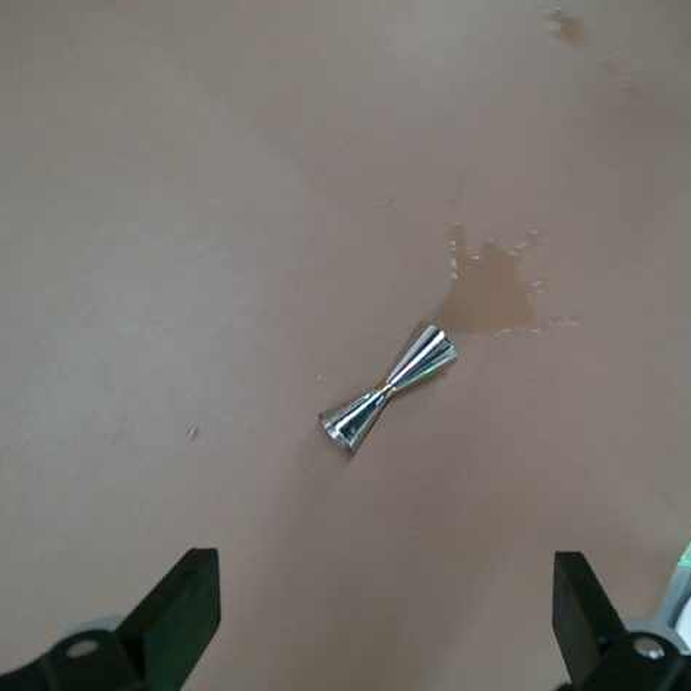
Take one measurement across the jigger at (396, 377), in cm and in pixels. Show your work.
Actual size ≈ 13.6 cm
Opposite edges: (332, 439), (443, 333)
Size in pixels = √((443 − 332)² + (439 − 333)²) = 153 px
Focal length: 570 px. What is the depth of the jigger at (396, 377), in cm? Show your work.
Depth = focal length × actual size ÷ size in pixels = 570 × 13.6 ÷ 153 = 50.7 cm
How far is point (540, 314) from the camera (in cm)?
55.9
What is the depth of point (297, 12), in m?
0.514
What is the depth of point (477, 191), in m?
0.555
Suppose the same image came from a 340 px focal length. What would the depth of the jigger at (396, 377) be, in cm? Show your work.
Depth = focal length × actual size ÷ size in pixels = 340 × 13.6 ÷ 153 = 30.2 cm
